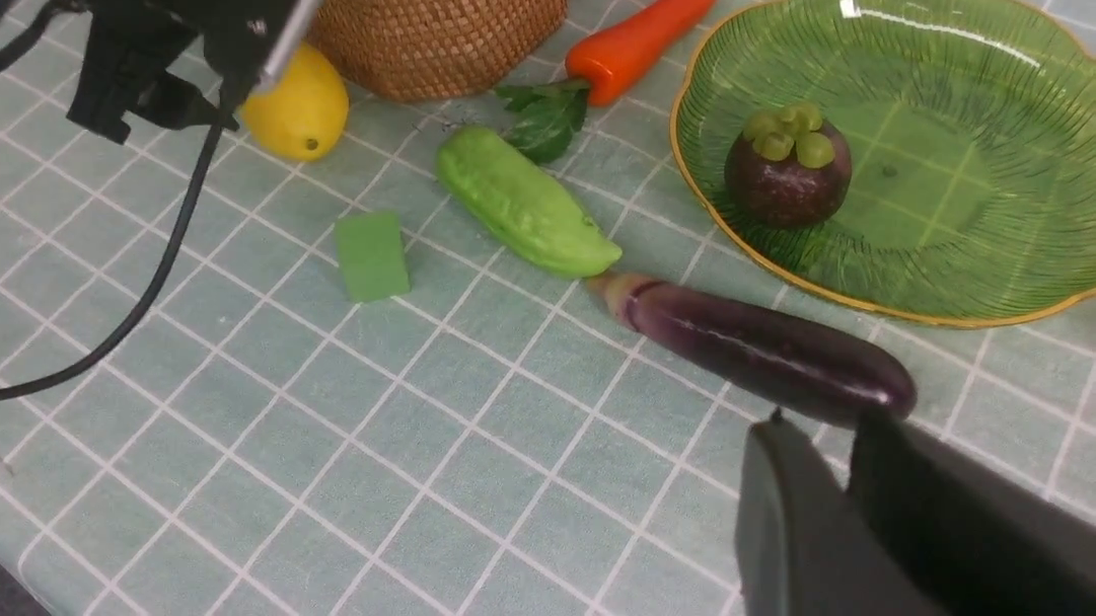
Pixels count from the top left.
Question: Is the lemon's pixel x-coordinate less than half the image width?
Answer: Yes.

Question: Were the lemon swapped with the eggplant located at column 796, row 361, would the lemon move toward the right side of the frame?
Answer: Yes.

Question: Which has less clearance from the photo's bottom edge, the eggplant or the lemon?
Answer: The eggplant.

